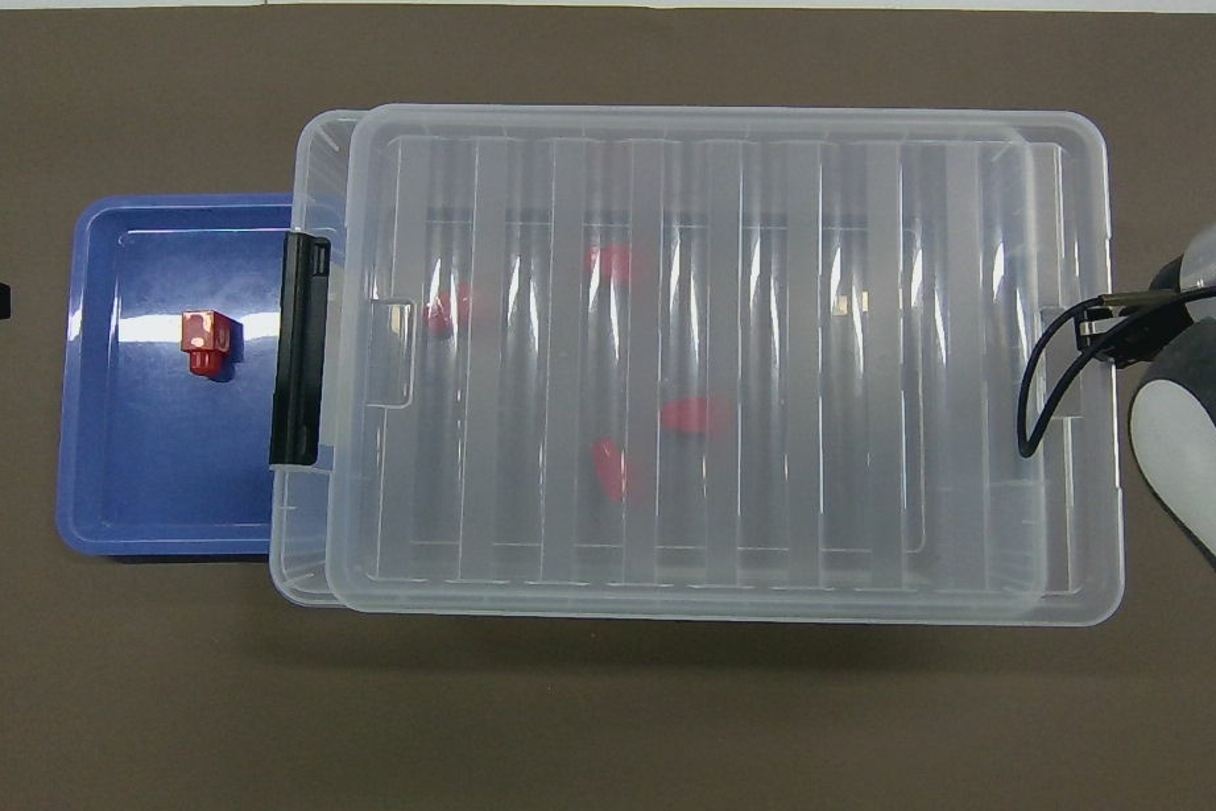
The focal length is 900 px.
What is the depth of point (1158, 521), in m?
0.842
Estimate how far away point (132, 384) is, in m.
0.850
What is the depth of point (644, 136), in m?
0.705
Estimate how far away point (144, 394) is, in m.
0.850
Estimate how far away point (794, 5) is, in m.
0.904
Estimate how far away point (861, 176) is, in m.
0.698
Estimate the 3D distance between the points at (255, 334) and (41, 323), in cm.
20.9
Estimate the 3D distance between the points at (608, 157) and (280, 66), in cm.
40.3
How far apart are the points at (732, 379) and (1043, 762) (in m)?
0.474
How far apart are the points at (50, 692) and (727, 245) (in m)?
0.723
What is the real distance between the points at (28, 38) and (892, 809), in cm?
111.4
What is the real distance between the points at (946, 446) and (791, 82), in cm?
41.5
